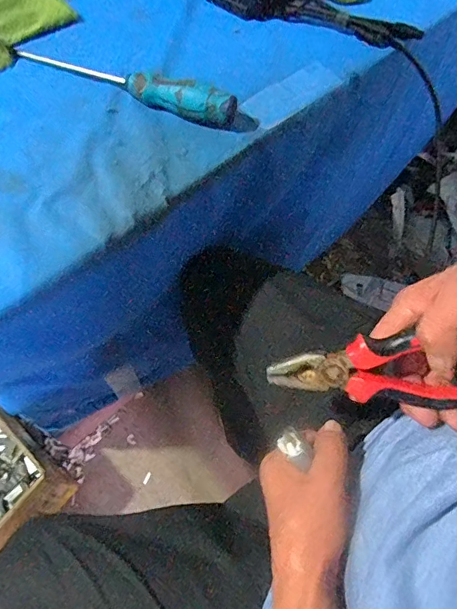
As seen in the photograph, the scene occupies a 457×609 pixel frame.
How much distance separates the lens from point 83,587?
0.399 m

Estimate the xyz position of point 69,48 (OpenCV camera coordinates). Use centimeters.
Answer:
(-16.3, -26.2, 46.8)

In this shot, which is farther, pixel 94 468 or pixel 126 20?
pixel 94 468

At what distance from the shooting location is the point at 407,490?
0.956 ft

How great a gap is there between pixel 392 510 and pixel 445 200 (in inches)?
34.52

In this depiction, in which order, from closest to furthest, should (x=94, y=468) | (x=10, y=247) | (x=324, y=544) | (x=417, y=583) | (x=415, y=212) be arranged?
(x=417, y=583) → (x=324, y=544) → (x=10, y=247) → (x=94, y=468) → (x=415, y=212)

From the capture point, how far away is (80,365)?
70.6 centimetres

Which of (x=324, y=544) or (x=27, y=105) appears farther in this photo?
(x=27, y=105)

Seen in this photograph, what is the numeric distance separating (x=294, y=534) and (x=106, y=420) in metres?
0.686

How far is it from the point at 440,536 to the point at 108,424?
29.81 inches

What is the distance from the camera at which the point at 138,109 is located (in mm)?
427

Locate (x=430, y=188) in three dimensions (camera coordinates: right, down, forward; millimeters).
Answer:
(443, -254, 1002)

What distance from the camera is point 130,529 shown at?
439mm

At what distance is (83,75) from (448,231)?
0.846 metres

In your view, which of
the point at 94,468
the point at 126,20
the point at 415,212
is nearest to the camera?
the point at 126,20

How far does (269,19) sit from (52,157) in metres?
0.290

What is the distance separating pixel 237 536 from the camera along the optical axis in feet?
1.366

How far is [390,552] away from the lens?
0.260m

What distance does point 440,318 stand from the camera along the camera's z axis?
27.5cm

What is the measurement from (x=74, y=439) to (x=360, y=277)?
71.5cm

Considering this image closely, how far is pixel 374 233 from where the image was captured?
3.499 feet

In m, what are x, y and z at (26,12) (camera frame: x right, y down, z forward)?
(-0.212, -0.307, 0.480)

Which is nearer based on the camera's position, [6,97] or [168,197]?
[168,197]
